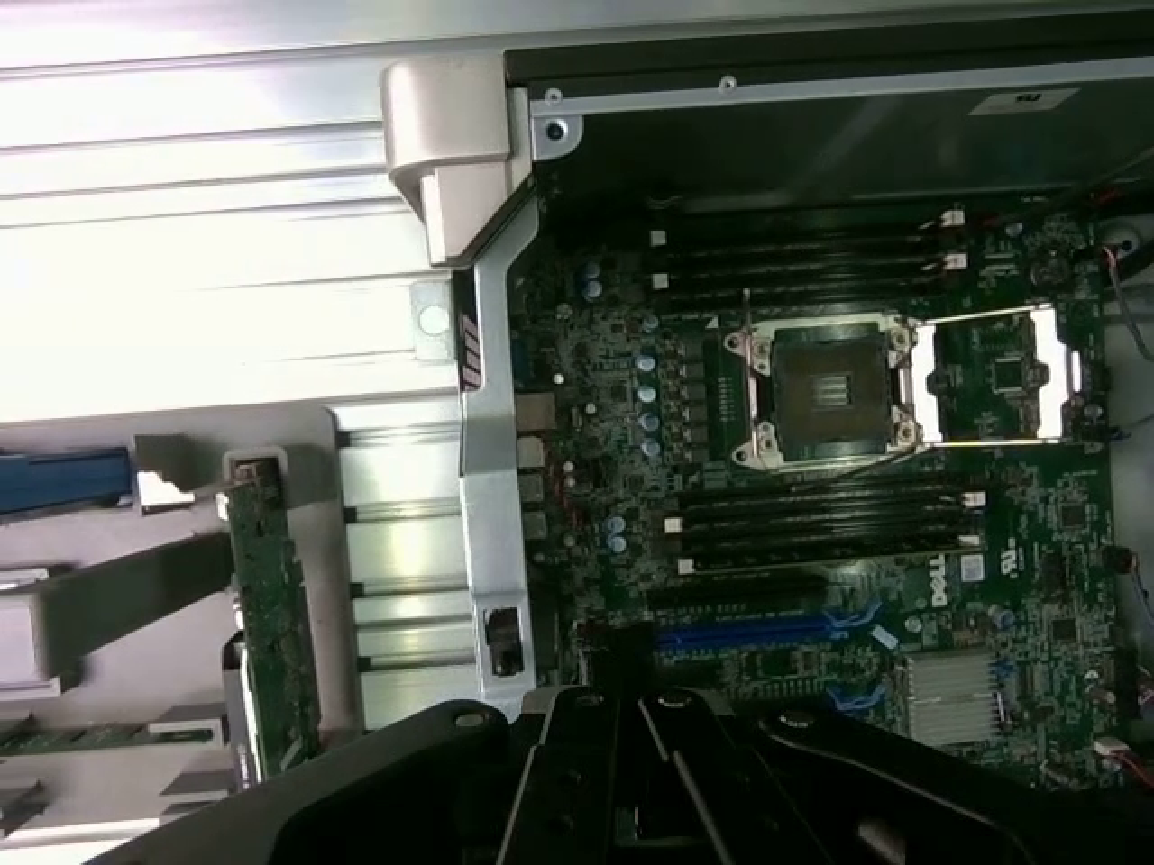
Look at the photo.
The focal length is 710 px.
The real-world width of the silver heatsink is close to 4 centimeters.
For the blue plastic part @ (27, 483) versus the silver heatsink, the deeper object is the silver heatsink.
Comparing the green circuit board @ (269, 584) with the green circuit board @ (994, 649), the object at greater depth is the green circuit board @ (994, 649).
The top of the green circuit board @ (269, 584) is 8 centimeters above the table.
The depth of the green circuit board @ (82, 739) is 35 centimeters.
